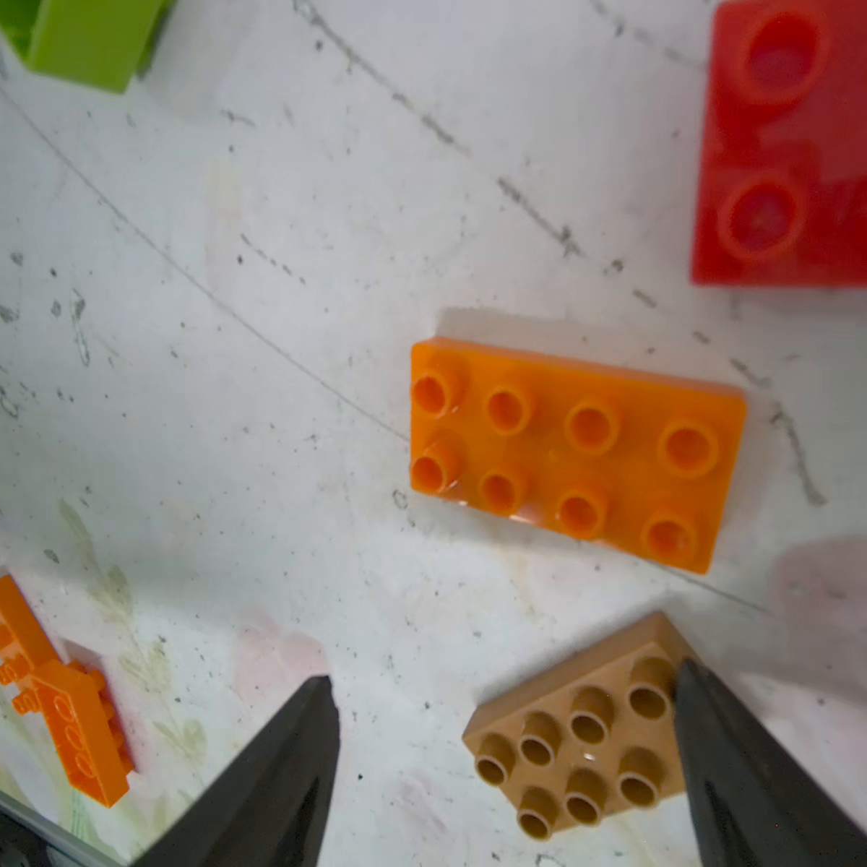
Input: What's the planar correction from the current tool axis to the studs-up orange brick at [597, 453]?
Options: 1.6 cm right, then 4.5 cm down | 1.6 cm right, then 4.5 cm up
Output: 1.6 cm right, then 4.5 cm up
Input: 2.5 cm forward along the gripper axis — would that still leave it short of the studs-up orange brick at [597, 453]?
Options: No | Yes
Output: No
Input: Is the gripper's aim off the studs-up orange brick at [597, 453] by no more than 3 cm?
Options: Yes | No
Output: No
